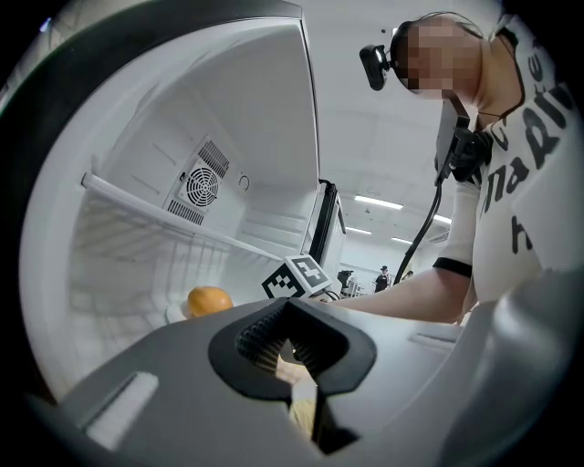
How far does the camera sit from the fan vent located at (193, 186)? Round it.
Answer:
23 centimetres
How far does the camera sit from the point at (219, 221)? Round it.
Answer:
32 centimetres
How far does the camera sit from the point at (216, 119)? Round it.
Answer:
21 centimetres
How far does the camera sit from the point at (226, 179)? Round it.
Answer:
31 centimetres
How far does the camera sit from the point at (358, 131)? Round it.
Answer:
228 centimetres
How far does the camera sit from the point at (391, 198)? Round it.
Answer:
366 centimetres
